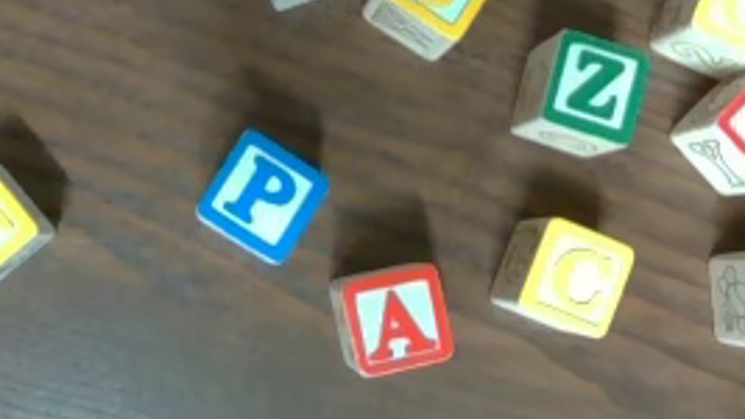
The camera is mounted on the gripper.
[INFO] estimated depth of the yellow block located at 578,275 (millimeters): 277
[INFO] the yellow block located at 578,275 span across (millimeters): 29
